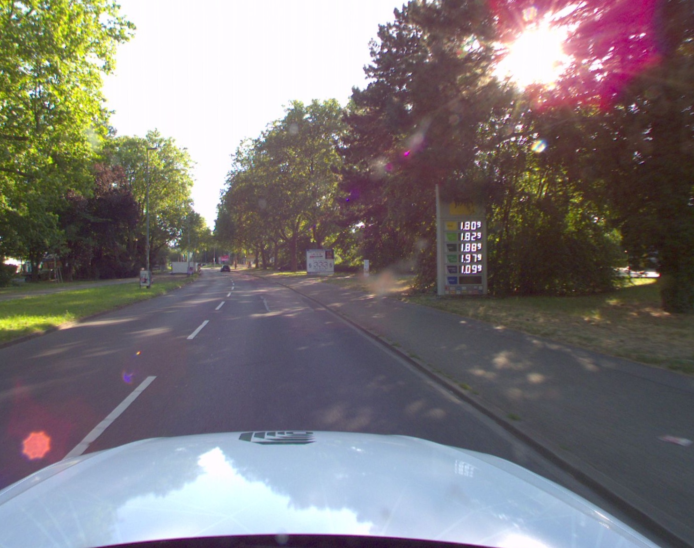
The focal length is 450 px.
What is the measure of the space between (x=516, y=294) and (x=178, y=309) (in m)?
12.4

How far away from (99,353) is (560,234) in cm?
1491

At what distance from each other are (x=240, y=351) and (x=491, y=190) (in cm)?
1151

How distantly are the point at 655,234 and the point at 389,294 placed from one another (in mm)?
11587

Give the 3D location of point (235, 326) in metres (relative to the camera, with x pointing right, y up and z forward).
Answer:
(-2.77, -1.28, 10.82)

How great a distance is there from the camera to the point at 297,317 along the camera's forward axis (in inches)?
514

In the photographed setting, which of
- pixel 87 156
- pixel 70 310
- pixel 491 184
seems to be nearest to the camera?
pixel 70 310

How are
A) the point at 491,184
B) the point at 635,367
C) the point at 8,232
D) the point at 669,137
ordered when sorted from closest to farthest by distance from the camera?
the point at 635,367, the point at 669,137, the point at 491,184, the point at 8,232

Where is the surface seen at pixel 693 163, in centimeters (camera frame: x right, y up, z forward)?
(734, 239, 1123)

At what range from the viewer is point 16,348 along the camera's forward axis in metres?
7.99

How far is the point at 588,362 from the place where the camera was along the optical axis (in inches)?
277

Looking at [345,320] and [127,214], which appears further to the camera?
[127,214]

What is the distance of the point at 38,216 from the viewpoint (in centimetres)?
2302

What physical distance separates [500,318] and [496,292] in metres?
8.06

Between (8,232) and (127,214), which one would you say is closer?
(8,232)

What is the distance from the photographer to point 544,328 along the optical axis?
9.62m

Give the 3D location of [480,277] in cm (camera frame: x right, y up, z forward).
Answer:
(460, -11, 1737)

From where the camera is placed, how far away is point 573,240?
16.6 metres

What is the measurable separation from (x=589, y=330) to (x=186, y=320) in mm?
9189

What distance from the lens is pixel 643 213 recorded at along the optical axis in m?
11.6

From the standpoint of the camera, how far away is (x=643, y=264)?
11832 mm

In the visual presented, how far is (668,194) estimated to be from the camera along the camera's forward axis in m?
11.3

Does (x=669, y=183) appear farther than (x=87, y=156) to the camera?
No
